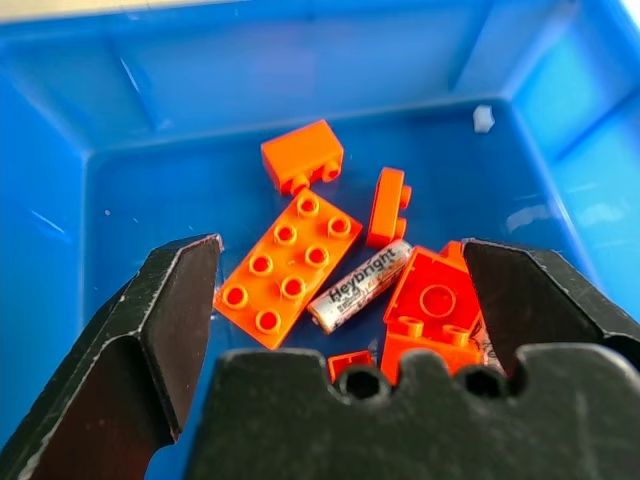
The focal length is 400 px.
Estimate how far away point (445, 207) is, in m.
0.18
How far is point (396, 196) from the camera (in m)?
0.17
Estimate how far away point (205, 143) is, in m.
0.19
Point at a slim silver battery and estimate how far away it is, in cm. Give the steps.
Position in the image: (347, 297)
Edges: (315, 321), (411, 247)
Size in pixels = sqrt((411 - 315)**2 + (321 - 247)**2) = 121 px
Actual size ~ 4.9 cm
Distance from the camera = focal length * actual size / size in pixels = 400 * 4.9 / 121 = 16.2 cm
